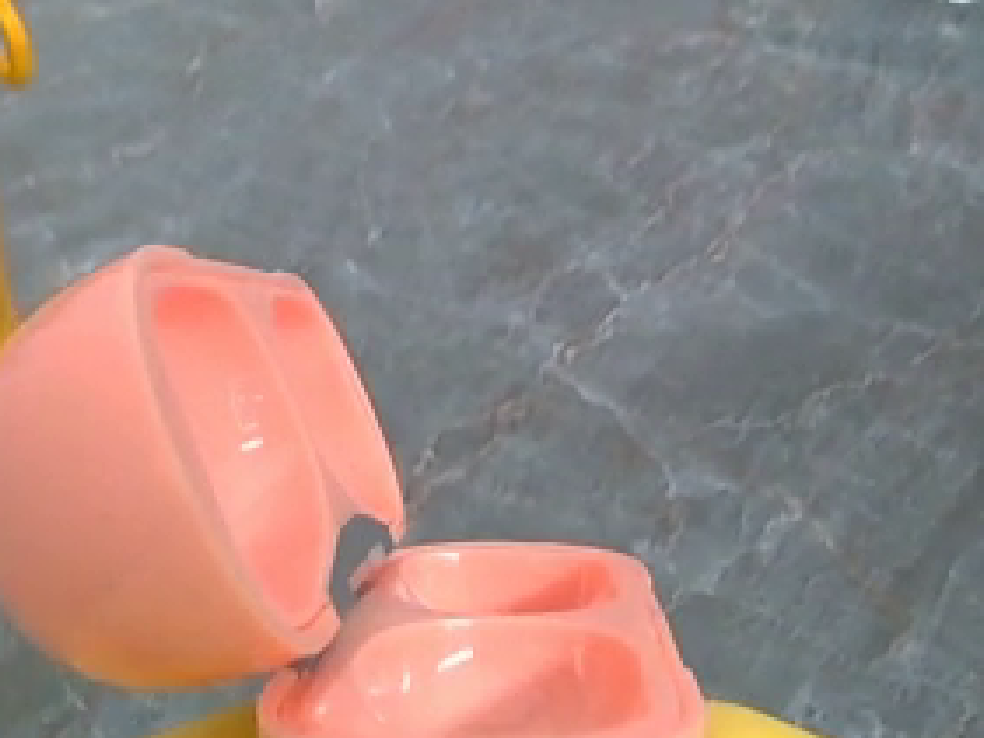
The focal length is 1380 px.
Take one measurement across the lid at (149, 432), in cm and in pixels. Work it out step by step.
Real size ~ 2.0 cm
Edge pixels: (74, 283), (267, 668)
Size in pixels = sqrt((267 - 74)**2 + (668 - 283)**2) = 431 px
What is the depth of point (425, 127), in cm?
37.9
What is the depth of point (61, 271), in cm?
32.1
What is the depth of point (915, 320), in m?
0.333
